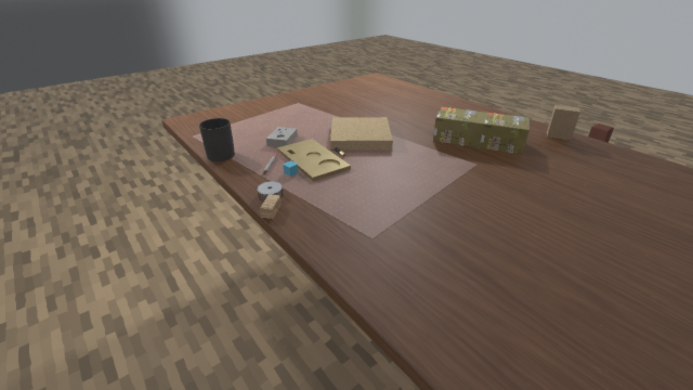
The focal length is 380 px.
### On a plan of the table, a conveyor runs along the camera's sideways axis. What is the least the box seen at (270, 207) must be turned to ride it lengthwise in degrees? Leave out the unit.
81

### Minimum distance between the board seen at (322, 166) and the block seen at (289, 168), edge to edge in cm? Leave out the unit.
1

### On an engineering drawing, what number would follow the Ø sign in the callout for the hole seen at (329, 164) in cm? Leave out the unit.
5

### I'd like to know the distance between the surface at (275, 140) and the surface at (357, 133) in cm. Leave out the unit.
23

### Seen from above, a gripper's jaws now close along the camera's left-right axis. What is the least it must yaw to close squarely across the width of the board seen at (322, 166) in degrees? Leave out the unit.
33

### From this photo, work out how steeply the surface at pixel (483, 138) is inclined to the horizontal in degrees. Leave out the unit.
90

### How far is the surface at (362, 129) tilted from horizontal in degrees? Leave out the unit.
0

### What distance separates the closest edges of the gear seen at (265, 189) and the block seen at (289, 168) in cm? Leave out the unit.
6

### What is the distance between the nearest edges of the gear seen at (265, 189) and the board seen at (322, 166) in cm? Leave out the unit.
8

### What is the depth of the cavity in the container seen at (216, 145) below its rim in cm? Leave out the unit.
9

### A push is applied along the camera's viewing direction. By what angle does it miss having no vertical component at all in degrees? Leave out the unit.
32

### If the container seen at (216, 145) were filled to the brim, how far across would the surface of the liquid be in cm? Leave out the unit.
7

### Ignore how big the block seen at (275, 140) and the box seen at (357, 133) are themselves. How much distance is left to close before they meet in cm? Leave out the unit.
10

